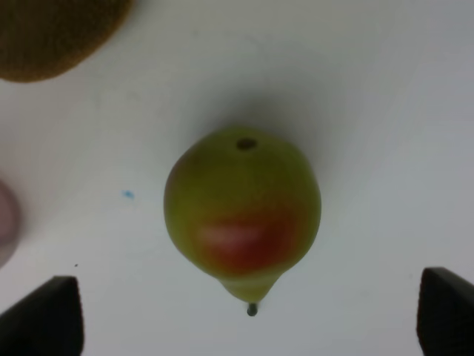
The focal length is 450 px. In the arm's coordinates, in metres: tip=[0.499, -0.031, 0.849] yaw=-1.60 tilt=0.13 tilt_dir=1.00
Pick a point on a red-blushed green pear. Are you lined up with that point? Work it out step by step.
Red-blushed green pear: pixel (242, 211)
Spot straight below the gripper: (263, 218)
Error right in the picture ≈ -0.007 m
Error up in the picture ≈ 0.003 m
Picture right, in the arm's axes = (cos(yaw), sin(yaw)) = (cos(-1.60), sin(-1.60)) = (-0.029, -1.000)
Picture up, in the arm's axes = (-sin(yaw), cos(yaw)) = (1.000, -0.029)
Move = error right × picture right + error up × picture up = -0.007 × (-0.029, -1.000) + 0.003 × (1.000, -0.029) = (0.003, 0.007) m
New position = tip + move = (0.499, -0.031) + (0.003, 0.007) = (0.502, -0.024) m
Length of the move = √(0.003² + 0.007²) = 0.008 m
Lined up (within 0.02 m)? 0.008 < 0.02, so yes
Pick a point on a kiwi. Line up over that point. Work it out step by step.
Kiwi: pixel (52, 33)
Spot straight below the gripper: (263, 218)
Error right in the picture ≈ -0.083 m
Error up in the picture ≈ 0.066 m
Picture right, in the arm's axes = (cos(yaw), sin(yaw)) = (cos(-1.60), sin(-1.60)) = (-0.029, -1.000)
Picture up, in the arm's axes = (-sin(yaw), cos(yaw)) = (1.000, -0.029)
Move = error right × picture right + error up × picture up = -0.083 × (-0.029, -1.000) + 0.066 × (1.000, -0.029) = (0.068, 0.081) m
New position = tip + move = (0.499, -0.031) + (0.068, 0.081) = (0.567, 0.050) m
Length of the move = √(0.068² + 0.081²) = 0.106 m
Already lined up (within 0.02 m)? 0.106 ≥ 0.02, so no
